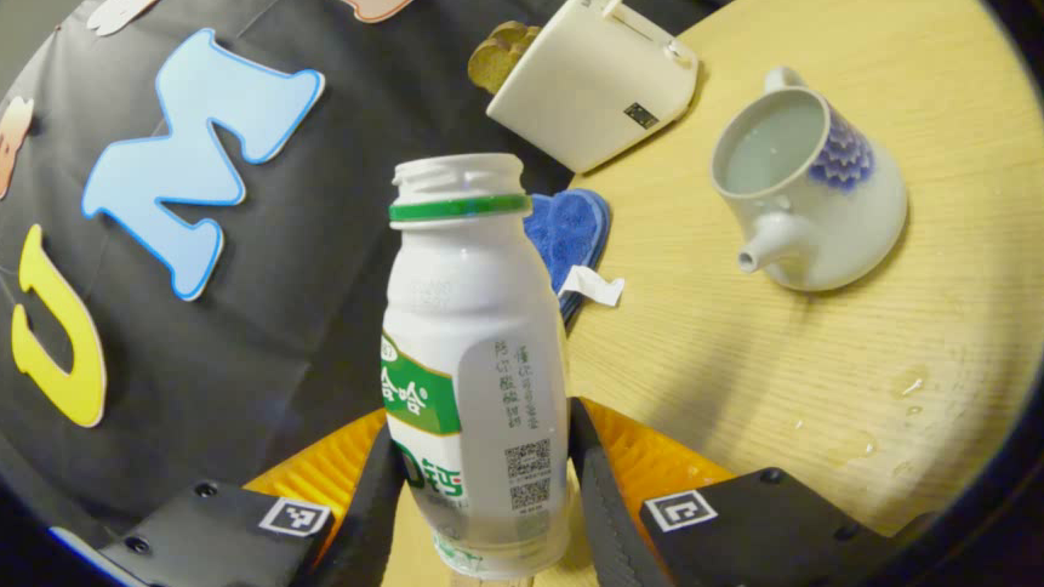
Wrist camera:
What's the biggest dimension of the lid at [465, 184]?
3.0 cm
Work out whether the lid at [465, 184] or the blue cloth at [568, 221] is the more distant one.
the blue cloth
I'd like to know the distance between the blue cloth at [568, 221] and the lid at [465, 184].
27.1 cm
